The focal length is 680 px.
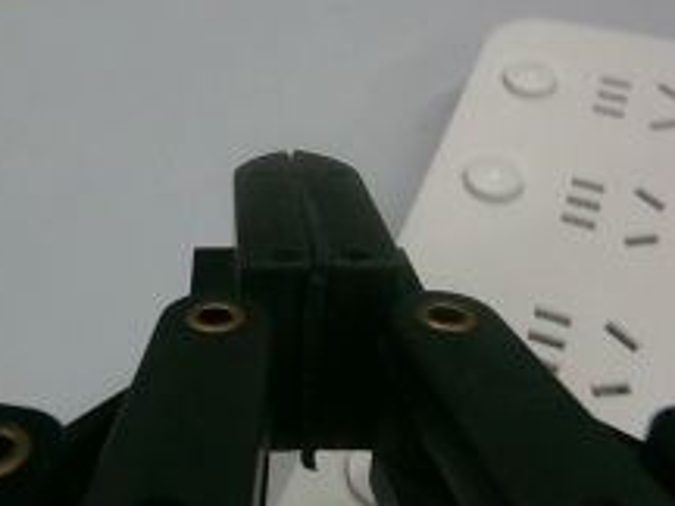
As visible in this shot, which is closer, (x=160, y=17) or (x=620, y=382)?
(x=620, y=382)

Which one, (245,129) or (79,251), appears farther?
(245,129)

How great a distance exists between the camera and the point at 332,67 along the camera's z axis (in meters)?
0.269

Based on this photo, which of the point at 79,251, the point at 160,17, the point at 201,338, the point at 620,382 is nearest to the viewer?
the point at 201,338

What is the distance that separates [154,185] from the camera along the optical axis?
0.232 metres

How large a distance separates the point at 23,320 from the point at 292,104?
0.408ft

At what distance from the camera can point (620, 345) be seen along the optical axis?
160mm

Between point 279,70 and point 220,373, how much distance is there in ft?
0.720

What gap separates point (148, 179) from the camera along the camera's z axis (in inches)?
9.21

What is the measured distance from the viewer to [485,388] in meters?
0.069

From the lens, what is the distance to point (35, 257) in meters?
0.213

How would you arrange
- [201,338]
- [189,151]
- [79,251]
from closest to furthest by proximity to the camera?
[201,338] < [79,251] < [189,151]

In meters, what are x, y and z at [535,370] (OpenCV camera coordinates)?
(0.020, 0.012, 0.072)

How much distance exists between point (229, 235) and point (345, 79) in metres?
0.086

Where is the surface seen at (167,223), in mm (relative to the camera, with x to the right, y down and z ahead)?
(-57, -10, 221)

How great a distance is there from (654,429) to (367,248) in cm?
3.6

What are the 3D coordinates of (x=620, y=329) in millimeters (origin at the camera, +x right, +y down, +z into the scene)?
(62, 17, 162)

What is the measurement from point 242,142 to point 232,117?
1.5 centimetres

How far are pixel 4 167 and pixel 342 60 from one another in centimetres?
13.7

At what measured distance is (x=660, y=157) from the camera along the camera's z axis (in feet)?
0.632

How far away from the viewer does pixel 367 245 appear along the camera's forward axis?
0.288ft

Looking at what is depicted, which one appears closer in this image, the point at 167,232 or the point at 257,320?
the point at 257,320

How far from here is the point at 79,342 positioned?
0.634 ft
